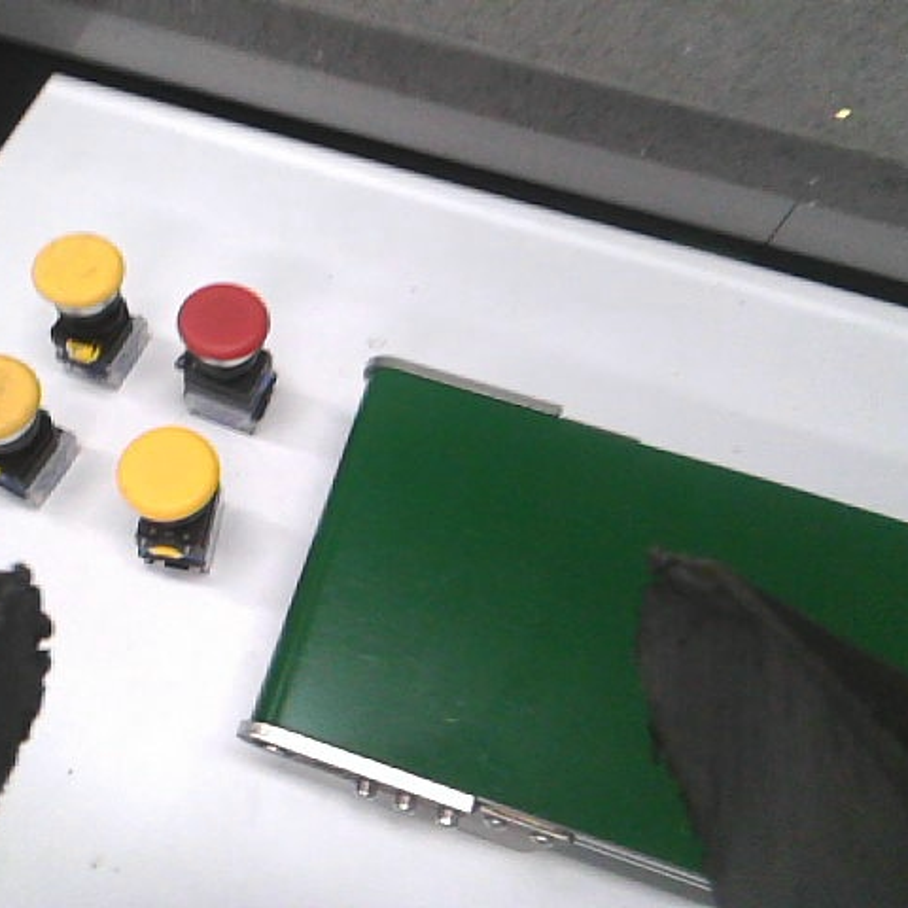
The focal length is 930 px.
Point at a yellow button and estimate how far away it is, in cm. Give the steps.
Position in the image: (169, 473)
Opposite edges: (134, 507), (202, 439)
Apparent size = sqrt((202 - 134)^2 + (507 - 439)^2) = 96 px
Actual size: about 3.6 cm
Depth = focal length * actual size / apparent size = 930 * 3.6 / 96 = 34.9 cm
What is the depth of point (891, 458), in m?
0.46
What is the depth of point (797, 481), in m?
0.45
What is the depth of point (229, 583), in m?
0.40
